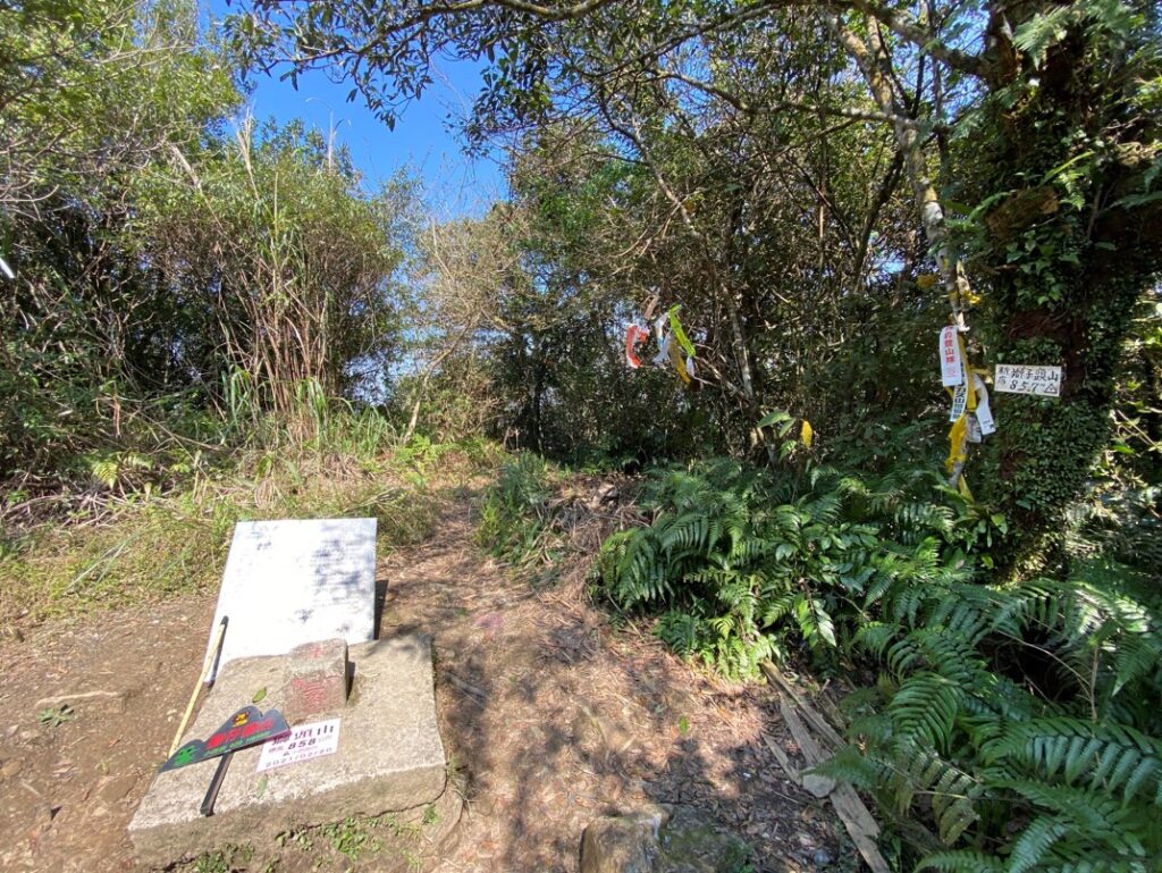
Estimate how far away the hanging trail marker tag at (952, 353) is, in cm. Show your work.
Opposite edges: (947, 325), (953, 387)
Actual size across the line of sight ≈ 27.1 cm
Apparent size = √((953 - 947)² + (387 - 325)²) = 62 px
Focal length ≈ 480 px
Depth = focal length × actual size / apparent size = 480 × 27.1 / 62 = 209.8 cm
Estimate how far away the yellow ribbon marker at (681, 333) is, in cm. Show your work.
Opposite edges: (672, 306), (691, 358)
Actual size across the line of sight ≈ 38.5 cm
Apparent size = √((691 - 672)² + (358 - 306)²) = 55 px
Depth = focal length × actual size / apparent size = 480 × 38.5 / 55 = 336.0 cm
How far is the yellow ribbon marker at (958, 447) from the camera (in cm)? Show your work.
Opposite edges: (961, 415), (954, 472)
Actual size across the line of sight ≈ 25.5 cm
Apparent size = √((961 - 954)² + (472 - 415)²) = 57 px
Depth = focal length × actual size / apparent size = 480 × 25.5 / 57 = 214.7 cm
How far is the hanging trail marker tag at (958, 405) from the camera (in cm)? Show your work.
Opposite edges: (959, 385), (955, 421)
Actual size across the line of sight ≈ 16.1 cm
Apparent size = √((959 - 955)² + (421 - 385)²) = 36 px
Depth = focal length × actual size / apparent size = 480 × 16.1 / 36 = 214.7 cm
